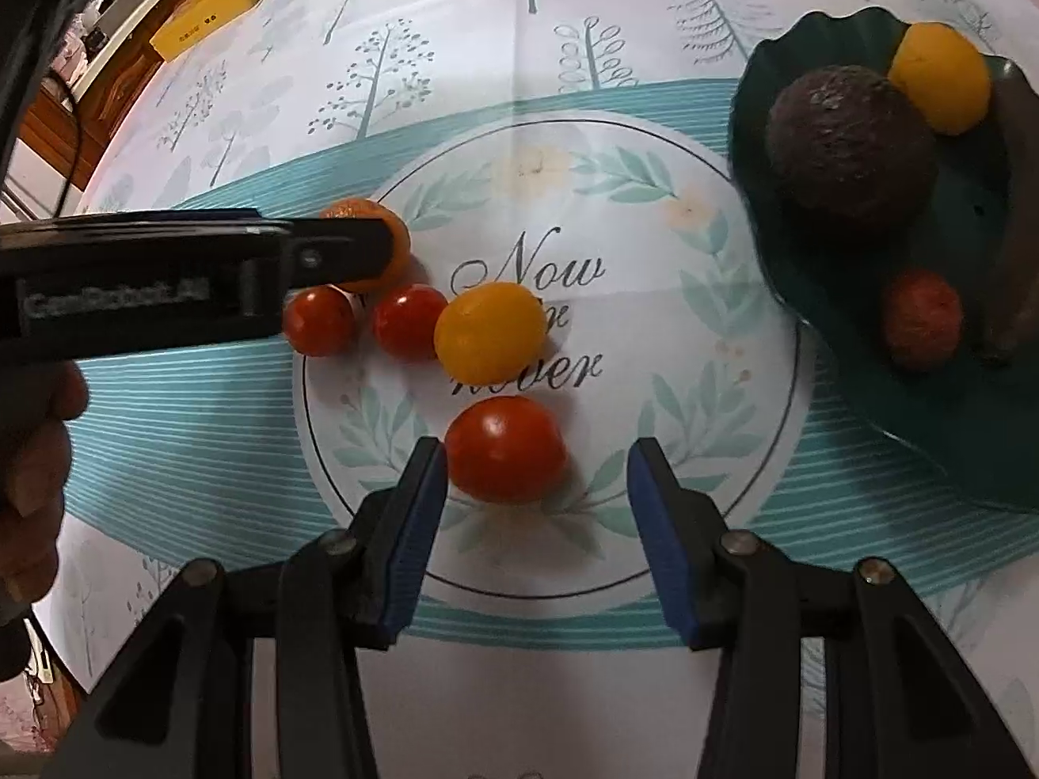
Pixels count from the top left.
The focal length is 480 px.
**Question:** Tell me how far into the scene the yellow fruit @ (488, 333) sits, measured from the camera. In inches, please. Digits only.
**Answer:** 5.7

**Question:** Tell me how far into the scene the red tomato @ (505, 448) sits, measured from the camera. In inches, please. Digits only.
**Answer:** 5.2

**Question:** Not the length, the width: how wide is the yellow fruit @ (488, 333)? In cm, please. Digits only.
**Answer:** 3.4

